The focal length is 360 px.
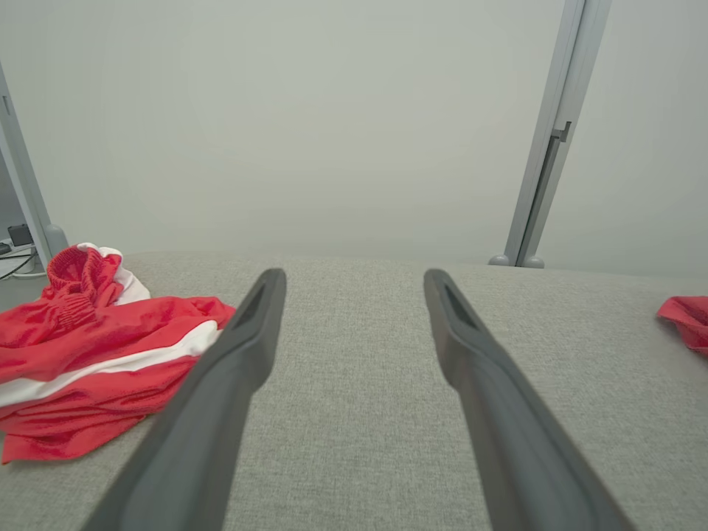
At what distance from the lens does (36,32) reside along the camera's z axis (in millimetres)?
607

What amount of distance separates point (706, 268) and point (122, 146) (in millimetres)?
1178

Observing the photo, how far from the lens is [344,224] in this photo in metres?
0.726

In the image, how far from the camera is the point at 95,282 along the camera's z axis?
337 millimetres

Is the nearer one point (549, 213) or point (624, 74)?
point (624, 74)

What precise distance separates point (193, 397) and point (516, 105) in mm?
671

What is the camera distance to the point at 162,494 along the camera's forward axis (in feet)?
0.179

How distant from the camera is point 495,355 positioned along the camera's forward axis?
0.074m

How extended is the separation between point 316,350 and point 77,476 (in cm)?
15.8

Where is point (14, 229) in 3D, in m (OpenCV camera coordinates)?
(-1.099, -0.115, 1.161)

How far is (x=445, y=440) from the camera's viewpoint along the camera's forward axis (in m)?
0.217

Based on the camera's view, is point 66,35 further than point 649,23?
Yes

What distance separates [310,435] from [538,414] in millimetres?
186

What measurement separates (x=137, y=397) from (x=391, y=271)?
0.881 ft

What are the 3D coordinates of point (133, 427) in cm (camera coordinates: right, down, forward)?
(-13.5, 9.9, 22.5)

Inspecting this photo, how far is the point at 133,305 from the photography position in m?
0.283

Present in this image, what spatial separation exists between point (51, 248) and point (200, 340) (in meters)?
0.809

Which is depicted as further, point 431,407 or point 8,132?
point 8,132

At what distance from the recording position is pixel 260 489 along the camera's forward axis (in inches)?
7.68

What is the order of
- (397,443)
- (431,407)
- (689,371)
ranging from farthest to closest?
1. (689,371)
2. (431,407)
3. (397,443)

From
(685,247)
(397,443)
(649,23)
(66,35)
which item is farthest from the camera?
(685,247)

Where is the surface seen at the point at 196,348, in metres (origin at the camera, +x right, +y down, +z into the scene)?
(-0.106, 0.056, 0.249)

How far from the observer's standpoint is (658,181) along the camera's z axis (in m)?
0.620
